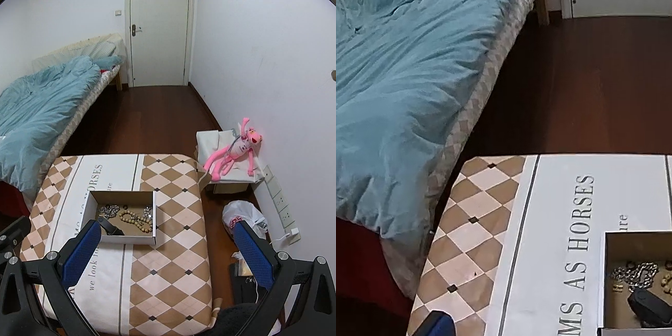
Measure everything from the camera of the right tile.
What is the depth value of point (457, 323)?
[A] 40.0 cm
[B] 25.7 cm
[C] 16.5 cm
[A]
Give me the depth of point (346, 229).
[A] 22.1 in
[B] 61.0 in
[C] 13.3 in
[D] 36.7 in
[A]
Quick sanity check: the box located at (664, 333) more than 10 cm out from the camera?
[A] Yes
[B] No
[A]
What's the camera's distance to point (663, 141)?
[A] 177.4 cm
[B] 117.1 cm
[B]
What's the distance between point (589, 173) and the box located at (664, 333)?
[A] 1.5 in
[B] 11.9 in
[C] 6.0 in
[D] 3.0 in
[B]
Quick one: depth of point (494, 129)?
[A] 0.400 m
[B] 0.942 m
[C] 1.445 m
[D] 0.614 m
[C]
